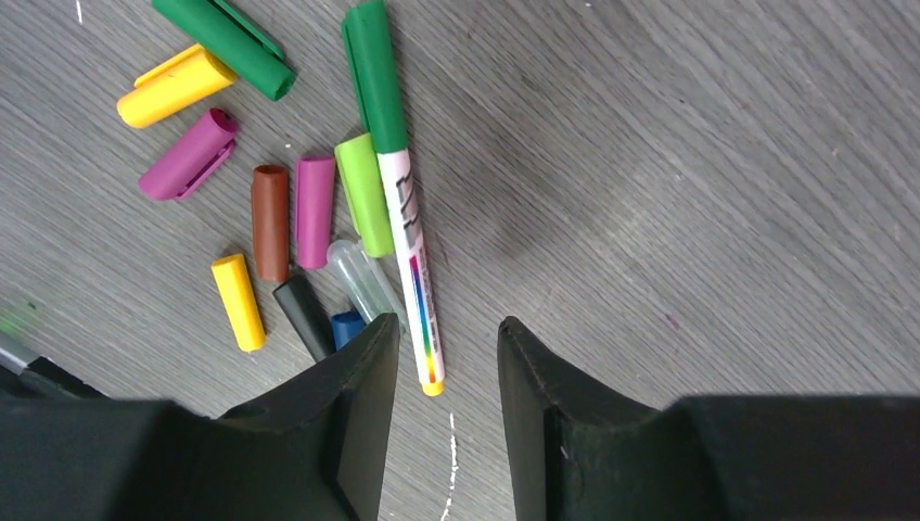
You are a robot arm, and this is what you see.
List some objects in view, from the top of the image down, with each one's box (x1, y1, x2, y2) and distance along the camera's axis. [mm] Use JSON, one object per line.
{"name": "green pen cap", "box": [152, 0, 295, 101], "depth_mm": 136}
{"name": "green pen cap", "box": [342, 0, 408, 154], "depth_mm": 128}
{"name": "yellow pen cap", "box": [117, 43, 237, 128], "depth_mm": 141}
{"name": "purple pen cap", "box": [139, 109, 239, 201], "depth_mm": 152}
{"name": "lime green pen cap", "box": [334, 134, 395, 257], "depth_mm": 146}
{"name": "purple pen cap", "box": [294, 156, 335, 269], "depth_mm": 152}
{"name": "brown pen cap", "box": [252, 165, 289, 282], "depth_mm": 156}
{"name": "clear plastic cap", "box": [328, 240, 408, 333], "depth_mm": 170}
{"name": "yellow pen cap", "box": [212, 254, 266, 353], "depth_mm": 176}
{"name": "black pen cap", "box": [273, 274, 335, 363], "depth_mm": 178}

